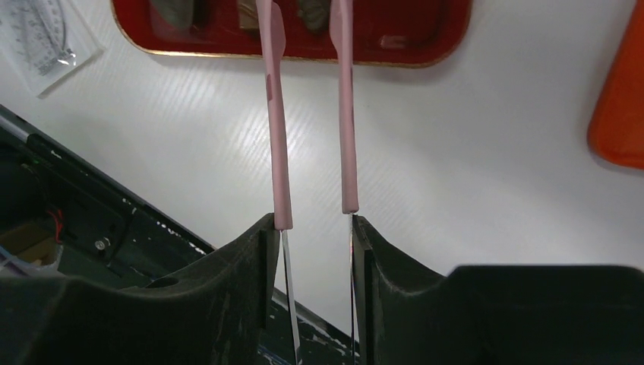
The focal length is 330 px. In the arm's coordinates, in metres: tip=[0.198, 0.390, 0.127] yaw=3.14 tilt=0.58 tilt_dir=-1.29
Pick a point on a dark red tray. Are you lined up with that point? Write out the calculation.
Dark red tray: pixel (430, 20)
Where the gripper would land: (348, 159)
Offset right in the picture ≈ 0.054 m
Offset up in the picture ≈ 0.096 m
Picture right, in the arm's axes = (cos(yaw), sin(yaw)) = (cos(3.14), sin(3.14)) = (-1.000, 0.002)
Picture up, in the arm's axes = (-sin(yaw), cos(yaw)) = (-0.002, -1.000)
Move = offset right × picture right + offset up × picture up = 0.054 × (-1.000, 0.002) + 0.096 × (-0.002, -1.000) = (-0.054, -0.096) m
New position = tip + move = (0.198, 0.390) + (-0.054, -0.096) = (0.144, 0.294) m
Distance to move = √((-0.054)² + (-0.096)²) = 0.110 m
Lined up (within 0.02 m)? 0.110 ≥ 0.02, so no
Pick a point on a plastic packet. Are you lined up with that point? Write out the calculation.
Plastic packet: pixel (48, 46)
Where the gripper would land: (348, 159)
Offset right in the picture ≈ -0.243 m
Offset up in the picture ≈ 0.087 m
Picture right, in the arm's axes = (cos(yaw), sin(yaw)) = (cos(3.14), sin(3.14)) = (-1.000, 0.002)
Picture up, in the arm's axes = (-sin(yaw), cos(yaw)) = (-0.002, -1.000)
Move = offset right × picture right + offset up × picture up = -0.243 × (-1.000, 0.002) + 0.087 × (-0.002, -1.000) = (0.243, -0.087) m
New position = tip + move = (0.198, 0.390) + (0.243, -0.087) = (0.441, 0.303) m
Distance to move = √(0.243² + (-0.087)²) = 0.258 m
Lined up (within 0.02 m)? 0.258 ≥ 0.02, so no
